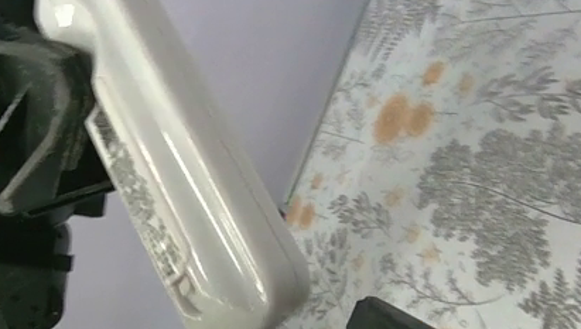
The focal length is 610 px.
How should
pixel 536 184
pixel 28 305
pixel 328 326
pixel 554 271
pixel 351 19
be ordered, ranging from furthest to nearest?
1. pixel 351 19
2. pixel 328 326
3. pixel 536 184
4. pixel 554 271
5. pixel 28 305

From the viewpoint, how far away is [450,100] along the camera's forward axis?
50.3 centimetres

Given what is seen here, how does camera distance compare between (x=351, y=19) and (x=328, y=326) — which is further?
(x=351, y=19)

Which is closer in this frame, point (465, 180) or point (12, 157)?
point (12, 157)

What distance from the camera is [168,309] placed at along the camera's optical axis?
782mm

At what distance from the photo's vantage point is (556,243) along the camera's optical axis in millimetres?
378

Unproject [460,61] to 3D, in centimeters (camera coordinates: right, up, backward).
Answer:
(12.5, 7.6, -50.8)

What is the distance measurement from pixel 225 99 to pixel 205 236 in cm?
60.6

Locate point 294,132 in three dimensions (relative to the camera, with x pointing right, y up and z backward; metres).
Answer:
(0.001, 0.038, -0.775)

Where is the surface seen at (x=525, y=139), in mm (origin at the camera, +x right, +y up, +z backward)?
(146, 14, -425)

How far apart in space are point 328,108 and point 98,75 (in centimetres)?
52.8

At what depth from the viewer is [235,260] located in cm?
13.7

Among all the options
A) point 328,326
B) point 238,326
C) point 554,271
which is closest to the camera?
point 238,326

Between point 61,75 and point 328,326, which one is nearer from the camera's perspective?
point 61,75

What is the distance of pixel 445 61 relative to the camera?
0.525 meters

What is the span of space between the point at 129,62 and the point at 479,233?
1.083 feet

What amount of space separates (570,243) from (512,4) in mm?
190

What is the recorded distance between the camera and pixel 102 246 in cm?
72.6

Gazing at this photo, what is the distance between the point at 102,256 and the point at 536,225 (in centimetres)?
51.0

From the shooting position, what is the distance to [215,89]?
2.398ft

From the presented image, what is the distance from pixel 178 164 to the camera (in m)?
0.145

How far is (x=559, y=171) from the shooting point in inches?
15.47

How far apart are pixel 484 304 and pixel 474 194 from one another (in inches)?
3.12
